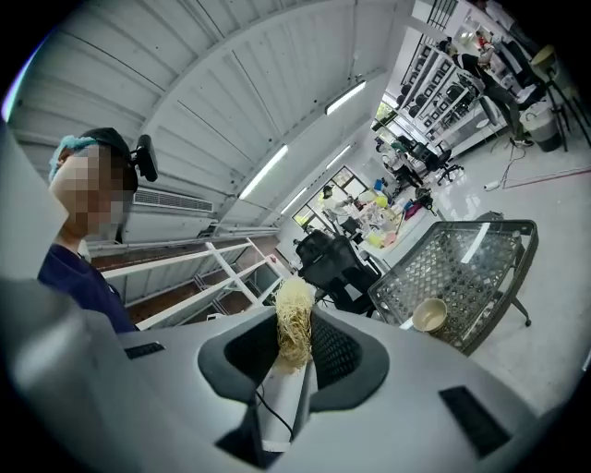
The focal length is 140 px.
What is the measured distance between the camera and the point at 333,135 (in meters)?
3.39

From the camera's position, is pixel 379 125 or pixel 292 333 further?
pixel 379 125

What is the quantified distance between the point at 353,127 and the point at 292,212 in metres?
3.56

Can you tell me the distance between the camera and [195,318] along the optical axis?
1.23 metres

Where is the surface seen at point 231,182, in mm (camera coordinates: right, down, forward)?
(-1161, -949, 2288)

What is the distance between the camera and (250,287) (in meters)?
2.41

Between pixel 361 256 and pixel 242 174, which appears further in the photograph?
pixel 242 174

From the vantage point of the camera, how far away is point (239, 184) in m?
2.50

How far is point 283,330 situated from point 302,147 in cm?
356.3

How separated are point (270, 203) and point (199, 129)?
3040 millimetres

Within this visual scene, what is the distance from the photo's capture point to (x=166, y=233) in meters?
1.50

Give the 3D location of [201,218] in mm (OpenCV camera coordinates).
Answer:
(-1467, -263, 1928)

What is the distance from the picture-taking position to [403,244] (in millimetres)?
708

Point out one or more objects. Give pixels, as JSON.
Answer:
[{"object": "bowl", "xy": [429, 315]}]

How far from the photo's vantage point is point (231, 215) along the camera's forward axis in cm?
302.0

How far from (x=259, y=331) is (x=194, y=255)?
1.62 meters

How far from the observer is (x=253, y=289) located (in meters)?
2.41

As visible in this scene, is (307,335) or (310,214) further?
(310,214)
